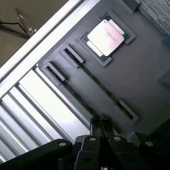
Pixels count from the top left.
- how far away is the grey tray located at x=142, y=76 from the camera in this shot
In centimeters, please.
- roughly 27.0 centimeters
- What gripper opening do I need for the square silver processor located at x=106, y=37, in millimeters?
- roughly 42 millimeters
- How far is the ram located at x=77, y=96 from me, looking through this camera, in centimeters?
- roughly 27.4 centimeters
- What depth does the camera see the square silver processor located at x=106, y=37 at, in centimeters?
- roughly 26.0 centimeters
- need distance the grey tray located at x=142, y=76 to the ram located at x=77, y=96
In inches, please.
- roughly 3.9 inches
